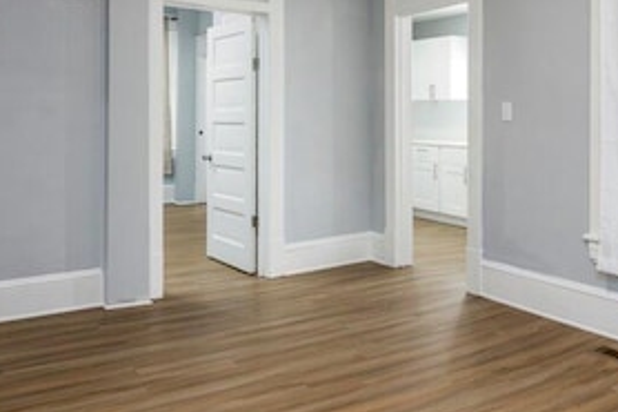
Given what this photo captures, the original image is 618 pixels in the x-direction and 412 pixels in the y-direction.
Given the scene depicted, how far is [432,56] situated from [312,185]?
128 inches

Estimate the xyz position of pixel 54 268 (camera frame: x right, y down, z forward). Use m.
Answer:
(-1.57, 0.36, 4.13)

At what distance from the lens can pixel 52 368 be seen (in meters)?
3.26

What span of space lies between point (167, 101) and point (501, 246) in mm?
6184

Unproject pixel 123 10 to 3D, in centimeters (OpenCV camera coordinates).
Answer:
(-119, -127, 402)

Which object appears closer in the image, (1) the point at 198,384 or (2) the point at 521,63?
(1) the point at 198,384

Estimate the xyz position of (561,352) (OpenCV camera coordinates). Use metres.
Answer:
(1.30, 0.73, 3.37)

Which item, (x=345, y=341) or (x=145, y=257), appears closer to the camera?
(x=345, y=341)

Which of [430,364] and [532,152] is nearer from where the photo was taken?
[430,364]

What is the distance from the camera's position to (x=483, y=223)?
433 cm

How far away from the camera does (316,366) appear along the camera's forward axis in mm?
3259

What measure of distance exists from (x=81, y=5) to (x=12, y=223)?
1407mm

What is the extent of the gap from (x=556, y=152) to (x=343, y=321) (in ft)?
5.31

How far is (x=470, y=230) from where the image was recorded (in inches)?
176

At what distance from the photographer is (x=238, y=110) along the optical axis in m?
5.07

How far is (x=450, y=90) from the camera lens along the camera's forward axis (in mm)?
7354

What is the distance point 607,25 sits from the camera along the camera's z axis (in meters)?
3.33

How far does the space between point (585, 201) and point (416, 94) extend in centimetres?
440

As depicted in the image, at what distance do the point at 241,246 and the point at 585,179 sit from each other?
8.72 feet

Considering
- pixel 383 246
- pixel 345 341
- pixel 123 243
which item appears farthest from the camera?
pixel 383 246

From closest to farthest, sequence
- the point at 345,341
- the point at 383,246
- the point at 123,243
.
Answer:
the point at 345,341
the point at 123,243
the point at 383,246

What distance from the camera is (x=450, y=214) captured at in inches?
285

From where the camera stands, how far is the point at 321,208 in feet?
17.0
